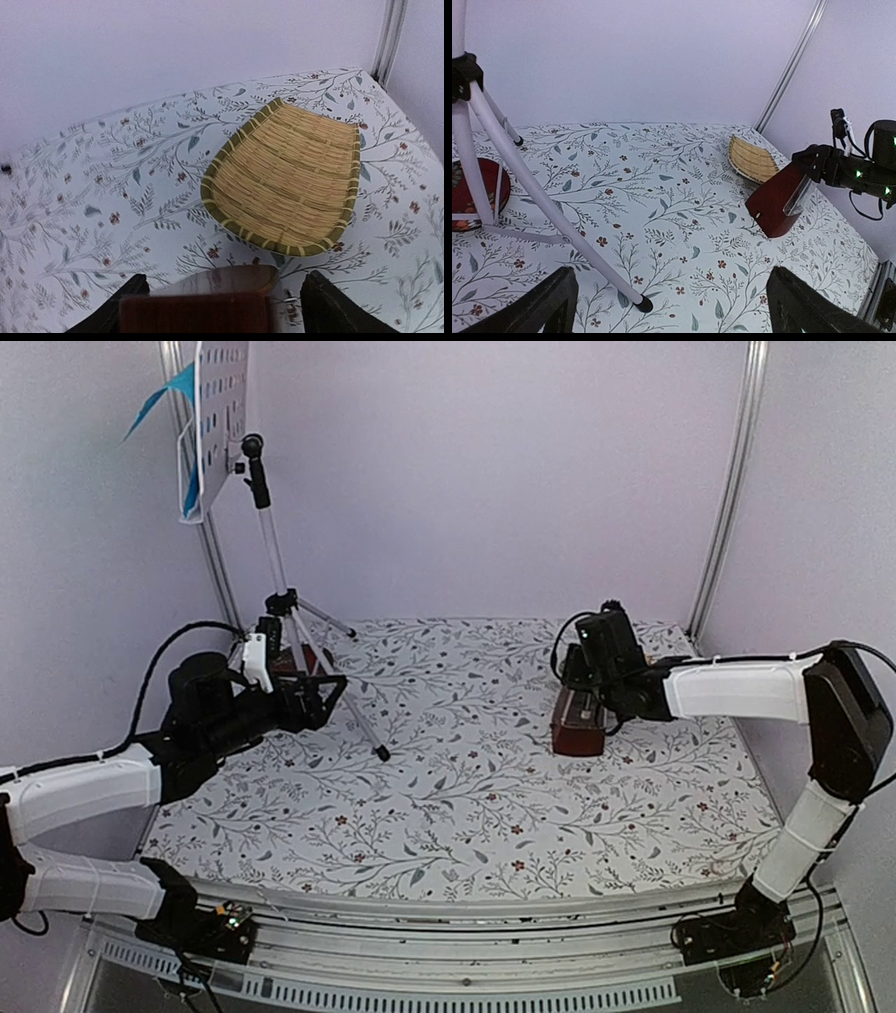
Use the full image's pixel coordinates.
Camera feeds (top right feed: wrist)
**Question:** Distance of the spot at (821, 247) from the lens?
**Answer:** 0.473 meters.

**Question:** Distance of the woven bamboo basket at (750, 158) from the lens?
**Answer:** 0.668 meters.

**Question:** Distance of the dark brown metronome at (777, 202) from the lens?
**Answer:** 0.436 meters.

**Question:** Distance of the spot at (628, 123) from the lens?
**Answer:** 0.619 meters.

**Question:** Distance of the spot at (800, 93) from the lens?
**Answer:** 0.781 meters.

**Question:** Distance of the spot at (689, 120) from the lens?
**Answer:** 0.734 meters.

